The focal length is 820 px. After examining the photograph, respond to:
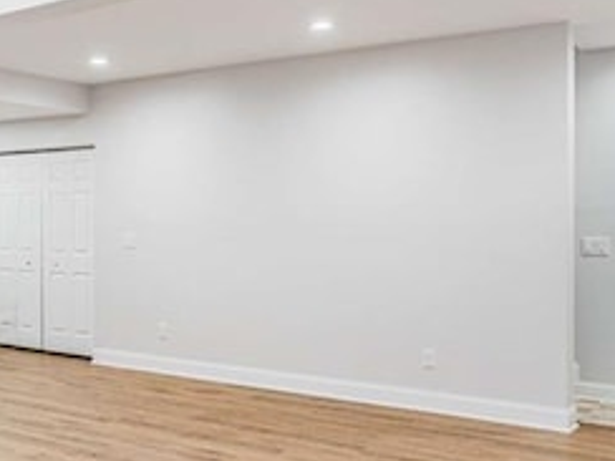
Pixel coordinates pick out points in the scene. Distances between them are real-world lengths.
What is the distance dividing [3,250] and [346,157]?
402 centimetres

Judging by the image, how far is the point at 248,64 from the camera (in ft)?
22.0

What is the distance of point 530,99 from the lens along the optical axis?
18.8ft

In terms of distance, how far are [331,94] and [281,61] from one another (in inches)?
20.6

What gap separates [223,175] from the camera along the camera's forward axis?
6.82 meters

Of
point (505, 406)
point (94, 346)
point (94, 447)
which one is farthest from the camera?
point (94, 346)

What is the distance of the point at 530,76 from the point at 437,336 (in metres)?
1.83

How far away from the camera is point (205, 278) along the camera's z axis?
6.89 m

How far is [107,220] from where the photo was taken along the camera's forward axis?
24.3 ft

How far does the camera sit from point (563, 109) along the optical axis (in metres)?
5.63

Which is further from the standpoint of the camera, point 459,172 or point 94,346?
point 94,346

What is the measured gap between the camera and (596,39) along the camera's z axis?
617cm

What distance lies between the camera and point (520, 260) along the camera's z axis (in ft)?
18.9

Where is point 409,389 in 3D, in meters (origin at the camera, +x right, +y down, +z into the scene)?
(0.68, 1.13, 6.07)

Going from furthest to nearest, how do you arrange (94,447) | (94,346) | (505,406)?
1. (94,346)
2. (505,406)
3. (94,447)

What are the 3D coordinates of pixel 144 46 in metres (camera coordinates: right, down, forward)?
(-1.18, -1.33, 5.81)

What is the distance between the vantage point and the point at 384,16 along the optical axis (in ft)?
17.3

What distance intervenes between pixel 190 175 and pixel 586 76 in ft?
10.1

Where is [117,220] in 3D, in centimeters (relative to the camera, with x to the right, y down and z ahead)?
(-176, -9, 737)

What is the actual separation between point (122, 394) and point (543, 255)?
10.3ft

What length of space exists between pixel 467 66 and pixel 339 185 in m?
1.22

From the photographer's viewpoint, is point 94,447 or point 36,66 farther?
point 36,66
